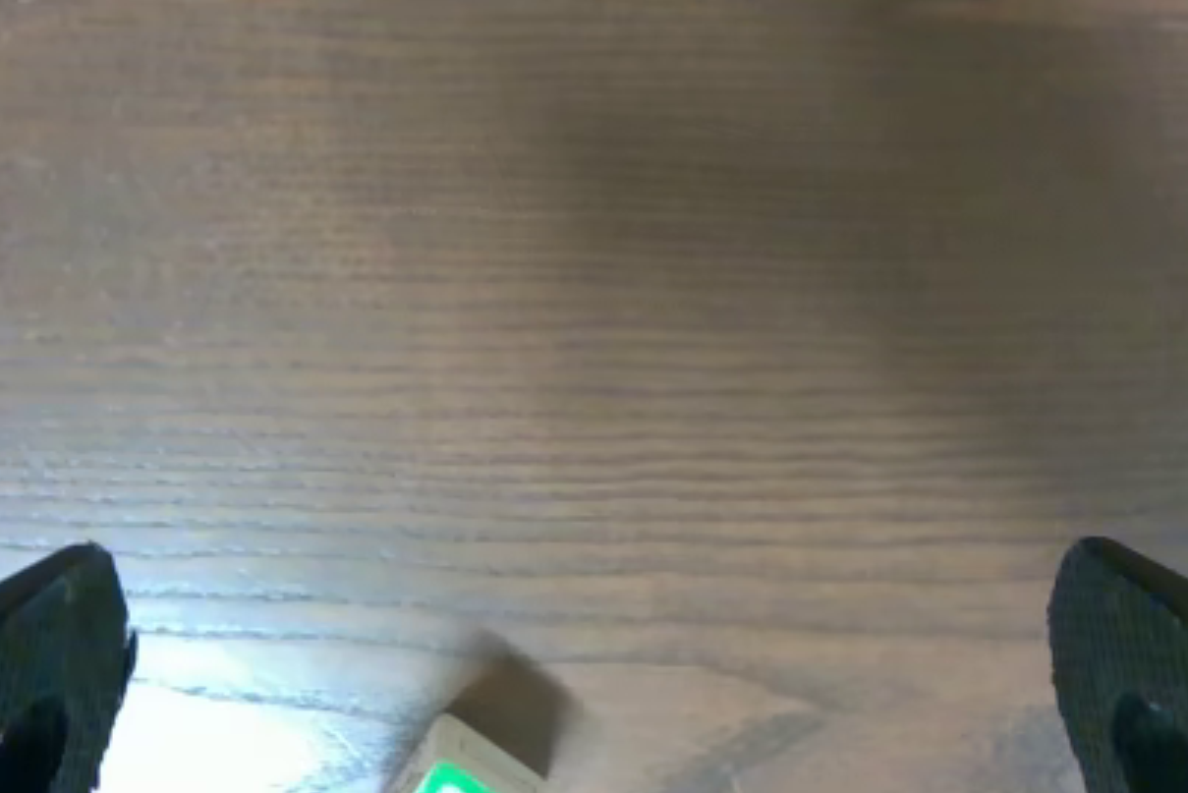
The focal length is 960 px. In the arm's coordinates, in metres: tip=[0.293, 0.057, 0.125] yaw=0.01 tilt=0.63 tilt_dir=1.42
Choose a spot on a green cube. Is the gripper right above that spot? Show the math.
Green cube: pixel (467, 759)
Spot straight below the gripper: (510, 524)
Offset right in the picture ≈ -0.008 m
Offset up in the picture ≈ -0.046 m
Picture right, in the arm's axes = (cos(yaw), sin(yaw)) = (cos(0.01), sin(0.01)) = (1.000, 0.010)
Picture up, in the arm's axes = (-sin(yaw), cos(yaw)) = (-0.010, 1.000)
Move = offset right × picture right + offset up × picture up = -0.008 × (1.000, 0.010) + (-0.046) × (-0.010, 1.000) = (-0.008, -0.046) m
Goal = tip + move = (0.293, 0.057) + (-0.008, -0.046) = (0.285, 0.011) m
Length of the move = √((-0.008)² + (-0.046)²) = 0.047 m
Lined up (within 0.02 m)? 0.047 ≥ 0.02, so no
